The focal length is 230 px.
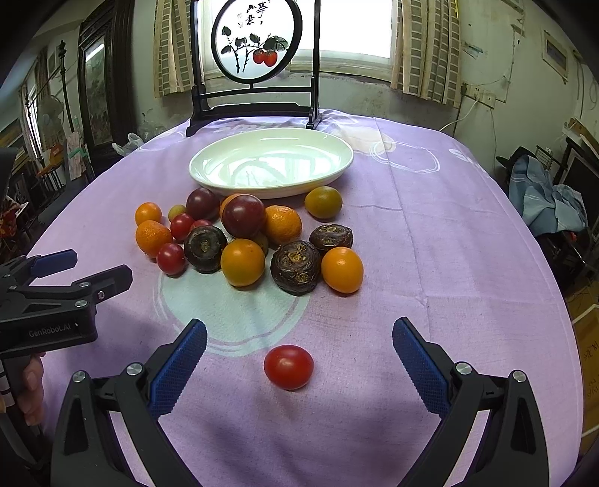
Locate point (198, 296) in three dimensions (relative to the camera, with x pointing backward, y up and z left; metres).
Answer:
(-0.187, -0.037, 0.090)

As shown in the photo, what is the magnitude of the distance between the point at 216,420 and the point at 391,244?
0.228 meters

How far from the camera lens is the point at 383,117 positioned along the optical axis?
0.972m

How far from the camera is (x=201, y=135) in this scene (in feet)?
1.606

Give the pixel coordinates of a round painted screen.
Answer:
[257, 41]

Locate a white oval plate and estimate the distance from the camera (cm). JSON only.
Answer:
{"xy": [337, 172], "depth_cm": 26.8}

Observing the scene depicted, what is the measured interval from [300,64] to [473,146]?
1001 millimetres

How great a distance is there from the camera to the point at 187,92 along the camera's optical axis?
3.300ft

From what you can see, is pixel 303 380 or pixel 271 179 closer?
pixel 303 380

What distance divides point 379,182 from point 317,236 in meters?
0.179

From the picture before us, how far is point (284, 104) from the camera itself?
19.91 inches

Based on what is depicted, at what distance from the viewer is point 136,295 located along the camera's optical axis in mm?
183

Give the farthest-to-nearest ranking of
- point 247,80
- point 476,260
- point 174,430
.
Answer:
point 247,80 > point 476,260 > point 174,430

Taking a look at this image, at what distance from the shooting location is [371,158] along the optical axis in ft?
1.263

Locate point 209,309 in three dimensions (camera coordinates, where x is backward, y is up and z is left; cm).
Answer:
(-17.9, -4.6, 7.7)

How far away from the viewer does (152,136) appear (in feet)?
3.872

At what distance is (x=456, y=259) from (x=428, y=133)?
1.619 ft

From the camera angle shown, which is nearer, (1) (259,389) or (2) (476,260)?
(1) (259,389)

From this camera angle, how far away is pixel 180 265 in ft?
0.643

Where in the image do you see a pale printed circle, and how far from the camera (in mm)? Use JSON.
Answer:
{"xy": [228, 311], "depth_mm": 179}
